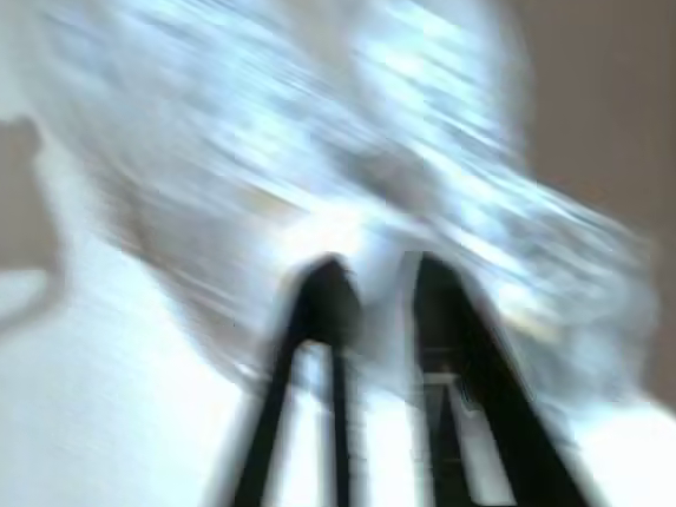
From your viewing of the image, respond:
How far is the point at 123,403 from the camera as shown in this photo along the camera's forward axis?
0.409 metres

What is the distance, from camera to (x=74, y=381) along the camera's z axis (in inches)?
15.65

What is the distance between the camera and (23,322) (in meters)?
0.385

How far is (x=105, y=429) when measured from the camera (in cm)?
40.7

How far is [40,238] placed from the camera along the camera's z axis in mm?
382

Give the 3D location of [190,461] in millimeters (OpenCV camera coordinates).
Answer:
(-85, 120, 427)

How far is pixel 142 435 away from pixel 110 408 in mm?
24

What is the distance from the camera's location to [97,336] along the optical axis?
397mm

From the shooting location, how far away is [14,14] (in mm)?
359

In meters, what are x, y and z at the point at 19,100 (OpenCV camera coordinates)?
(-0.156, -0.074, 0.370)

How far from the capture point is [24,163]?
1.220 ft

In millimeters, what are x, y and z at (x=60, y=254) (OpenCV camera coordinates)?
(-142, 1, 385)

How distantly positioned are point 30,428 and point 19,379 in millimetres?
28

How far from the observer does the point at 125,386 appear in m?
0.408
